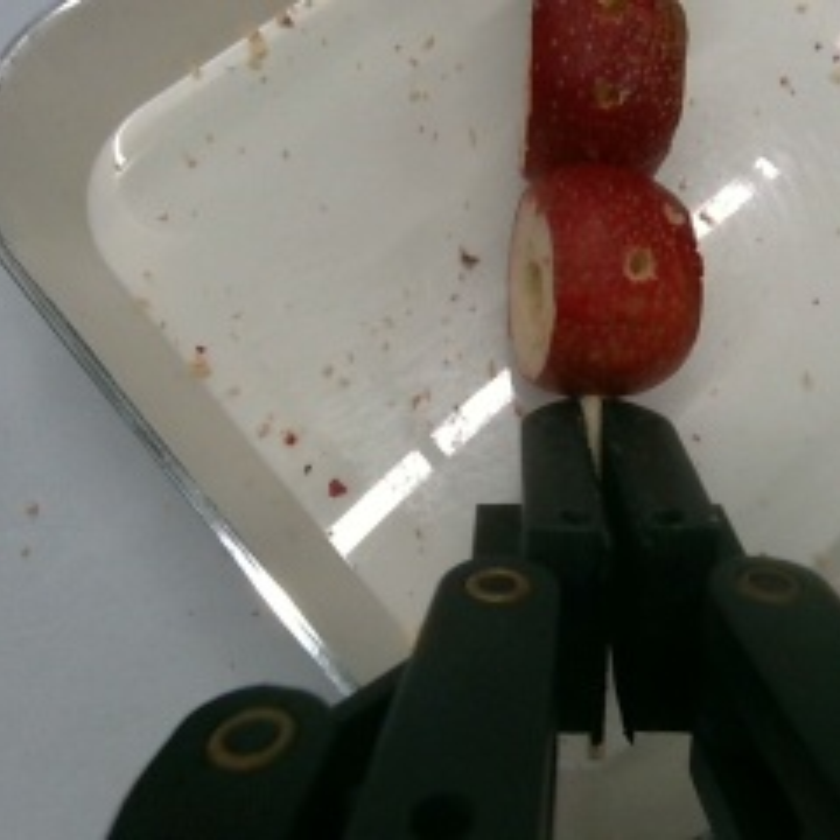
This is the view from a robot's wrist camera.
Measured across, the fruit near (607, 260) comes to 24 mm.
